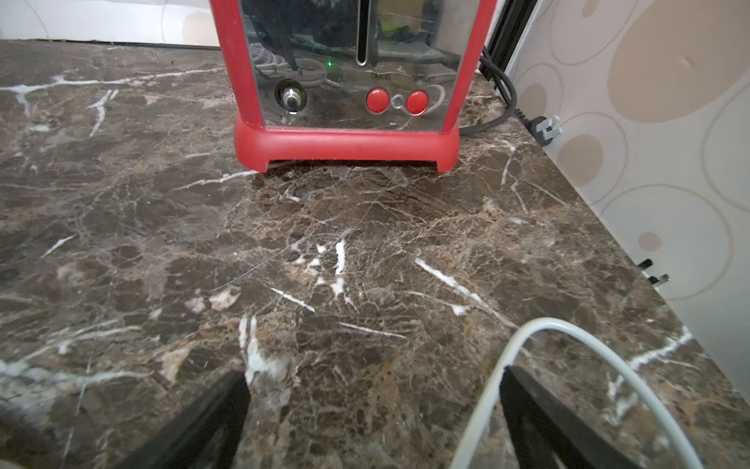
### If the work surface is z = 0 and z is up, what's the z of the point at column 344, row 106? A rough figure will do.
Around 2 in

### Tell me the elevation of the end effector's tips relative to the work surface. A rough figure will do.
Around 2 in

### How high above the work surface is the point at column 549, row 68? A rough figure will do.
Around 1 in

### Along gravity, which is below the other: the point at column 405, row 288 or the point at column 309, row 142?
The point at column 405, row 288

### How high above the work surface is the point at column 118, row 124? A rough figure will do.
Around 0 in

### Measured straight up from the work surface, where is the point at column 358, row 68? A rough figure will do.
Around 3 in

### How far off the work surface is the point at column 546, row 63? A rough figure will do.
Around 1 in

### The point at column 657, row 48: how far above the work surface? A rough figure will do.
Around 3 in

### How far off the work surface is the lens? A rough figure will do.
Around 6 in

